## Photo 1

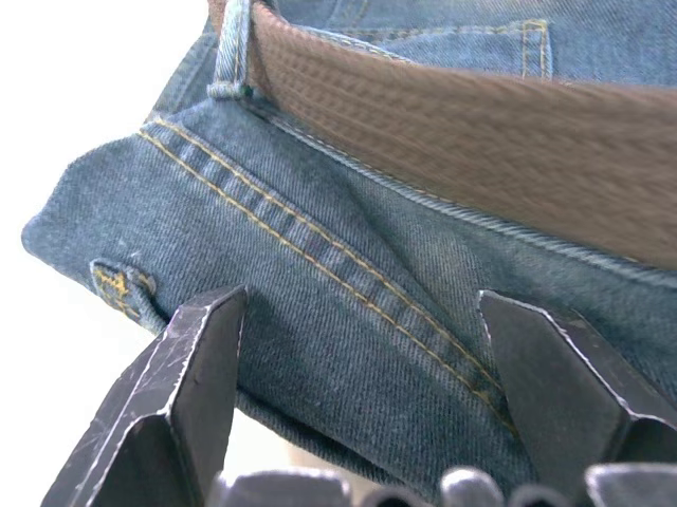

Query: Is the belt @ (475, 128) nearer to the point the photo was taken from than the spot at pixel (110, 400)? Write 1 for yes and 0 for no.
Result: 0
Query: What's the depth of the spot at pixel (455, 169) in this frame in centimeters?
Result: 9.4
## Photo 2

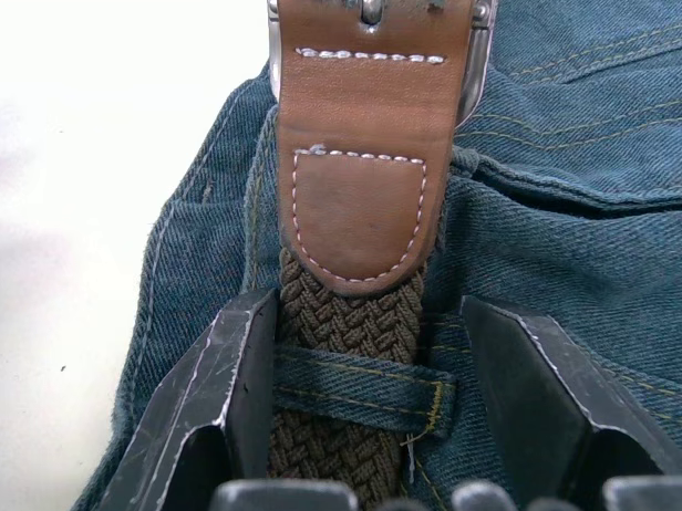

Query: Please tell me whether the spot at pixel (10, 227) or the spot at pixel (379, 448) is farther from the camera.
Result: spot at pixel (10, 227)
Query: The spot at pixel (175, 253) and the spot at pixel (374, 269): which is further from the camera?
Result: spot at pixel (175, 253)
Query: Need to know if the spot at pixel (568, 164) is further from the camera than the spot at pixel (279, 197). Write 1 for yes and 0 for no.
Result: 1
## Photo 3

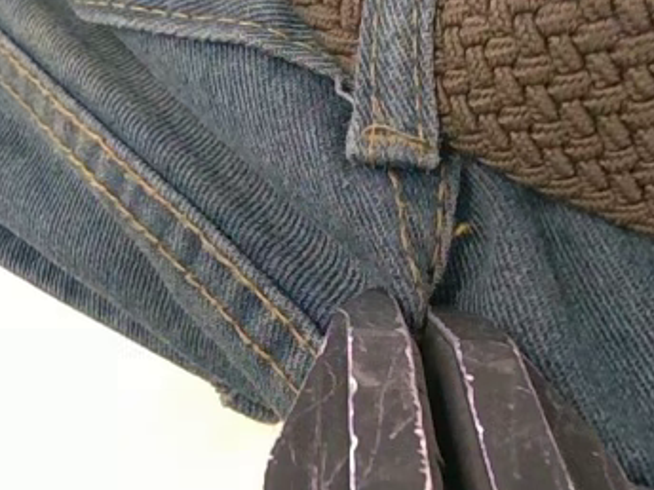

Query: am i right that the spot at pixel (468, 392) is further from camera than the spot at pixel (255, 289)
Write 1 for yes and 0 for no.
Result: 0
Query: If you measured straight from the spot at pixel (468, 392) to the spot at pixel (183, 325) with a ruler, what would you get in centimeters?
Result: 5.8
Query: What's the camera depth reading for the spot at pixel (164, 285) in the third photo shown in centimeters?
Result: 11.8
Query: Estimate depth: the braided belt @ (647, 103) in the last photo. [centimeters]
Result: 9.2
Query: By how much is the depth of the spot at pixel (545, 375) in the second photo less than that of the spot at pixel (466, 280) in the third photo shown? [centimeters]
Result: 3.4
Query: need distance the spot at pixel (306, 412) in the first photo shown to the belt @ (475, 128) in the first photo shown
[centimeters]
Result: 7.3
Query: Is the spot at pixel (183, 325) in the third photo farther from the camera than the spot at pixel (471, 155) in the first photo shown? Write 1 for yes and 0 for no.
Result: 1
